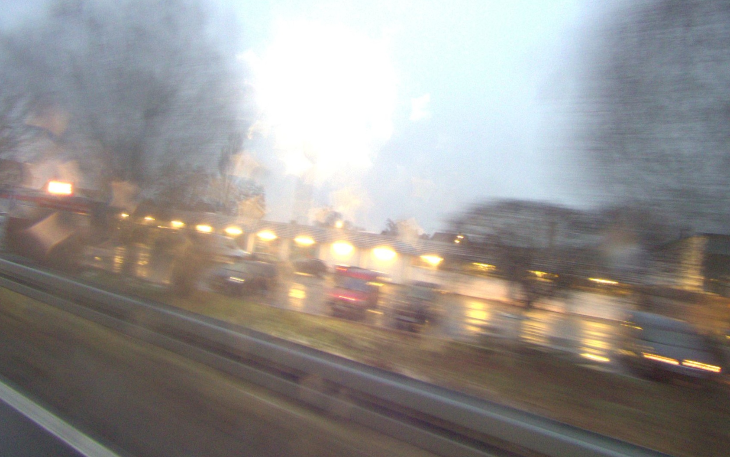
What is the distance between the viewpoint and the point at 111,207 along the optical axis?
9.08 m

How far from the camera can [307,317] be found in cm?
1590

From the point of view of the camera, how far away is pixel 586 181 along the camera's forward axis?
487 cm

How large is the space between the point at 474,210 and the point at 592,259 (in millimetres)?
4076

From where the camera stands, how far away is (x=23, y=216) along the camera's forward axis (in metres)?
19.6

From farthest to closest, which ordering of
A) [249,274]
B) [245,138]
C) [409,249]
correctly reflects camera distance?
[409,249] > [249,274] > [245,138]

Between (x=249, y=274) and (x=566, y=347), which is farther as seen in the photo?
(x=249, y=274)

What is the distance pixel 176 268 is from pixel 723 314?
17014mm

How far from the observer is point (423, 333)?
15.4 meters

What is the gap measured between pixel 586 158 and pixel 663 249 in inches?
52.8

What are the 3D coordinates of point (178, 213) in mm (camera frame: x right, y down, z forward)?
(-4359, -342, 9898)

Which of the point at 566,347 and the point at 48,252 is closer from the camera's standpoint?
the point at 566,347

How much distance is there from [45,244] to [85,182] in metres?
14.2

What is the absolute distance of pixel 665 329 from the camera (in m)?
4.58

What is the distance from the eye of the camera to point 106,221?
9.56 meters

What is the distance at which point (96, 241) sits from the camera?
9.50 meters

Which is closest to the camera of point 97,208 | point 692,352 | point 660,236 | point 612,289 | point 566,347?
point 692,352

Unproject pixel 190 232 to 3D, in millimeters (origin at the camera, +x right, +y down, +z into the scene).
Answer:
(-7075, 155, 17113)

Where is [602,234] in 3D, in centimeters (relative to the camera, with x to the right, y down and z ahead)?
(282, 7, 515)

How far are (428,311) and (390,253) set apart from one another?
29158 millimetres

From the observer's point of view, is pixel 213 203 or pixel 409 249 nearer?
pixel 213 203

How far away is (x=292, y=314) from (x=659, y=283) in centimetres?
1268

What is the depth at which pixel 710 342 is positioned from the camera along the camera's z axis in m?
4.38
